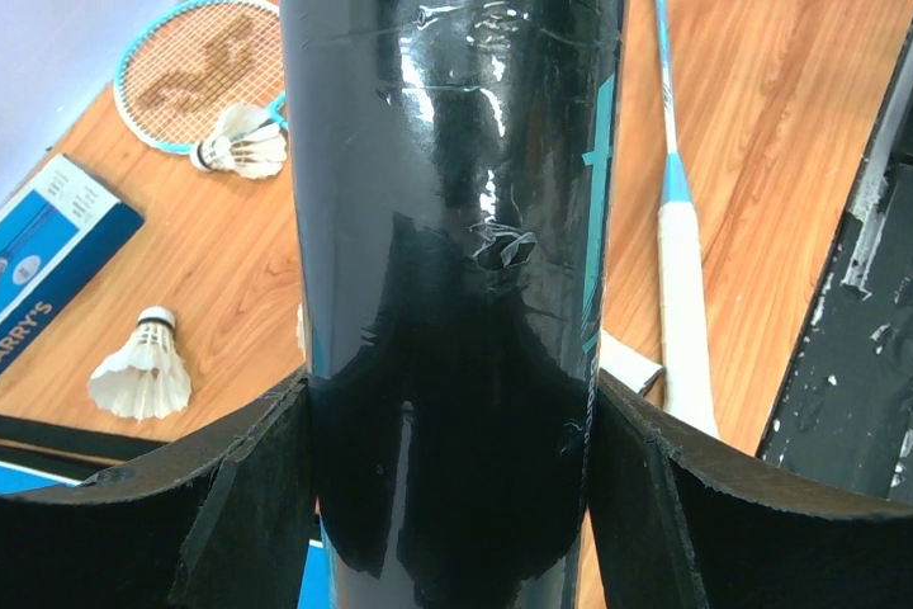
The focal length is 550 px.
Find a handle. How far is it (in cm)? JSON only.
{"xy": [686, 362], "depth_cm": 32.7}
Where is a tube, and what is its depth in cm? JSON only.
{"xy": [452, 94], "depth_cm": 8.1}
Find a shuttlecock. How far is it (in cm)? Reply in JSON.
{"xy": [138, 386], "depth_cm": 39.0}
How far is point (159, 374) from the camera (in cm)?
39.1
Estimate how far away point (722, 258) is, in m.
0.370
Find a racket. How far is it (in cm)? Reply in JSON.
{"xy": [202, 62], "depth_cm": 56.6}
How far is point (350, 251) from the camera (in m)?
0.092
